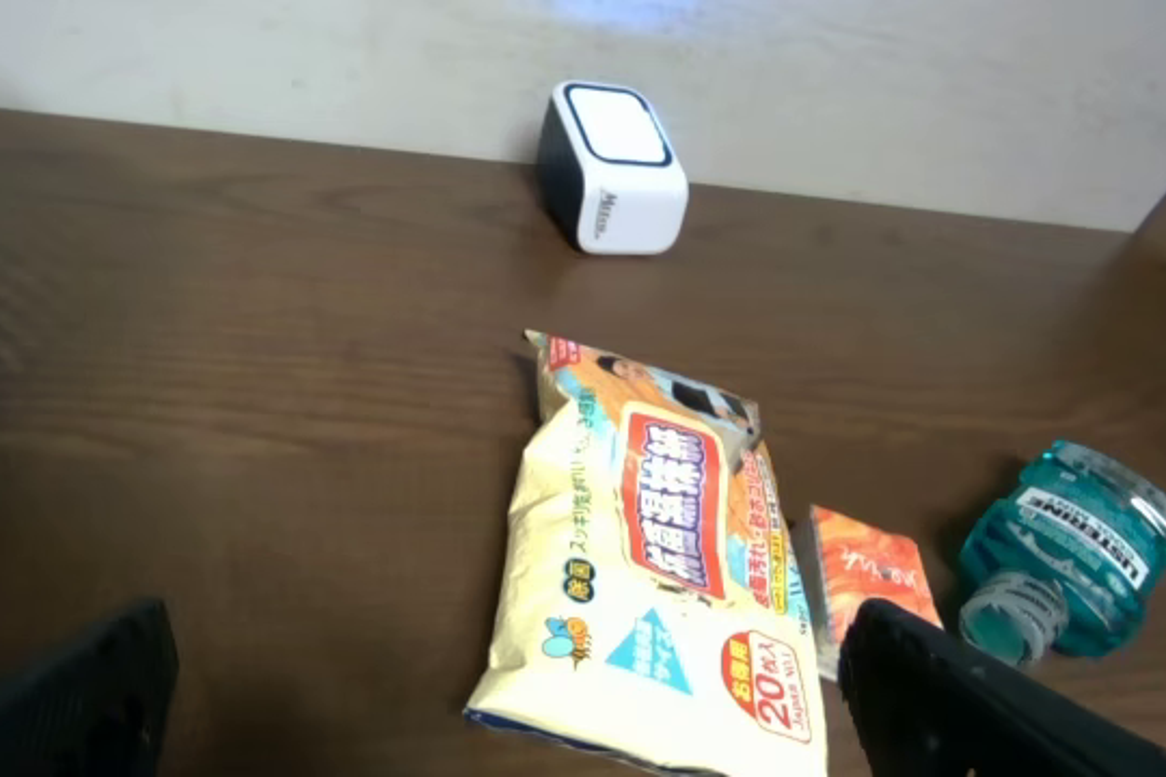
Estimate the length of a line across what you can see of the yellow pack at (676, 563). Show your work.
Real span ≈ 12.0 cm
Edges: (510, 537), (800, 584)
Span in pixels = √((800 − 510)² + (584 − 537)²) = 294 px
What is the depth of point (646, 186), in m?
0.482
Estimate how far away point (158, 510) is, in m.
0.272
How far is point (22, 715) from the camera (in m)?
0.068
